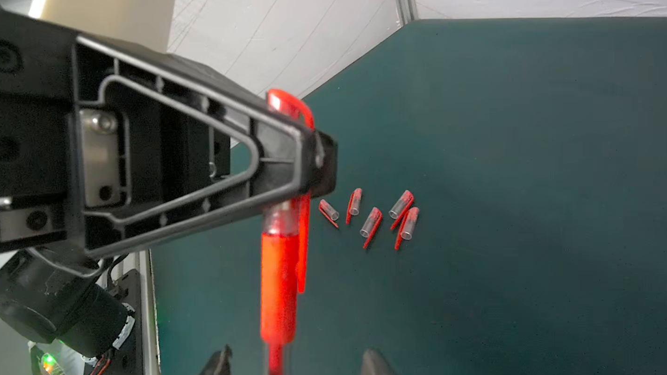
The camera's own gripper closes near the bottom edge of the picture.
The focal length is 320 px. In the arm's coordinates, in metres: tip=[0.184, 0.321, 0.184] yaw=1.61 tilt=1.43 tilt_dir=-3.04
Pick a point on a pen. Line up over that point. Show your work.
Pen: at (277, 276)
Going straight down, the gripper lands at: (291, 370)
Offset right in the picture ≈ 0.006 m (as if seen from straight overhead; perspective puts the point's pixel left of the landing spot)
Offset up in the picture ≈ 0.010 m
Picture right, in the arm's axes = (cos(yaw), sin(yaw)) = (cos(1.61), sin(1.61)) = (-0.039, 0.999)
Picture up, in the arm's axes = (-sin(yaw), cos(yaw)) = (-0.999, -0.039)
Move = offset right · picture right + offset up · picture up = 0.006 · (-0.039, 0.999) + 0.010 · (-0.999, -0.039) = (-0.010, 0.006) m
Target = tip + move = (0.184, 0.321) + (-0.010, 0.006) = (0.174, 0.327) m
Length of the move = √((-0.010)² + 0.006²) = 0.012 m
Lined up before the move (within 0.02 m)? 0.012 < 0.02, so yes
